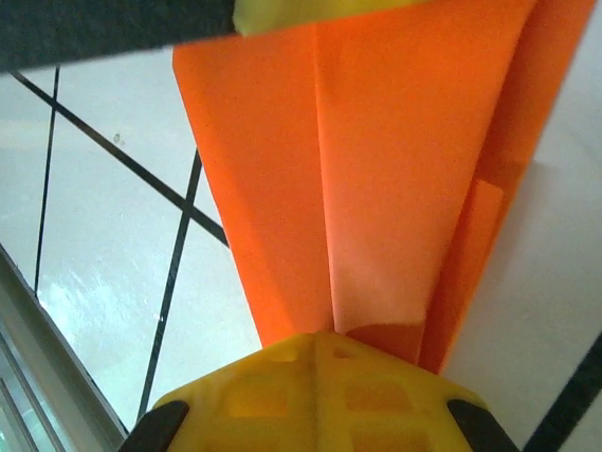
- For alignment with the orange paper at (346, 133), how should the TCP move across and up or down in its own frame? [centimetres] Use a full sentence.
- Aligning the claw with the orange paper at (346, 133) in the gripper frame takes 0.6 cm to the right and 4.8 cm up.
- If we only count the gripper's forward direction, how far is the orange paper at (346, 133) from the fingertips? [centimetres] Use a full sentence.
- The orange paper at (346, 133) lies ahead of the gripper tips, along the gripper axis, by 1.0 cm.
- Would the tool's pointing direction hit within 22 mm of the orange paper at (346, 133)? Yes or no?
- No.
